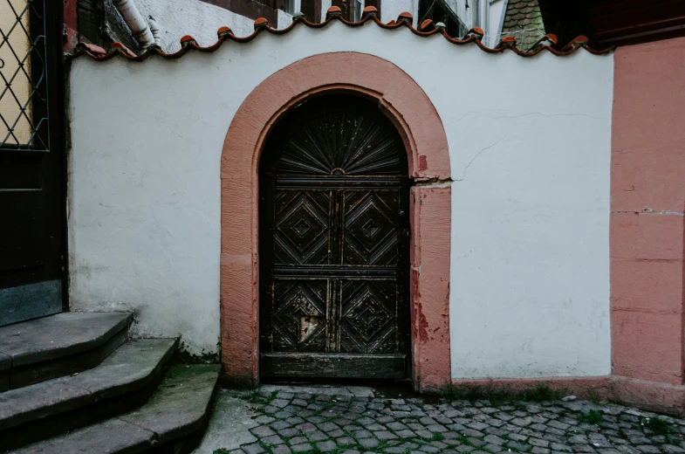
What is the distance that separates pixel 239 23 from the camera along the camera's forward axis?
692cm

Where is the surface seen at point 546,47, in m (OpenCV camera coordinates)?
(1.63, -1.43, 4.35)

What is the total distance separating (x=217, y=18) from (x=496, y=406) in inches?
211

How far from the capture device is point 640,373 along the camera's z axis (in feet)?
14.2

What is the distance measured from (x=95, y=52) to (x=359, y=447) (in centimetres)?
362

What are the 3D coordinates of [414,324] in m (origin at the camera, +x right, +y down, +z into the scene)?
(0.59, 0.81, 4.53)

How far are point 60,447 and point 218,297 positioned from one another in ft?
5.46

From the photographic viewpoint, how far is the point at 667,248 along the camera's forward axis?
4.19 m

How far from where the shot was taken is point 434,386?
446 centimetres

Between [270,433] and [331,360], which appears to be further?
[331,360]

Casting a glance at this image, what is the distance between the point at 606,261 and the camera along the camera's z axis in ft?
14.5

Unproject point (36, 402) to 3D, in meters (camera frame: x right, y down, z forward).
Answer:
(-1.76, 1.01, 3.14)

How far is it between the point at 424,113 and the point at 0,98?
3.19 meters

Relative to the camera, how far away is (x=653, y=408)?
424 cm

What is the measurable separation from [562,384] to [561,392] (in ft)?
0.21

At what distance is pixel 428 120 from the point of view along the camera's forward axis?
14.5 feet

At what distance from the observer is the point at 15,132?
412 cm

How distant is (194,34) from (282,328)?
12.5 ft

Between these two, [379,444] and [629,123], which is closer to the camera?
[379,444]

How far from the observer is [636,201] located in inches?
169

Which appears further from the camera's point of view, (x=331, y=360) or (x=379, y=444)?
(x=331, y=360)
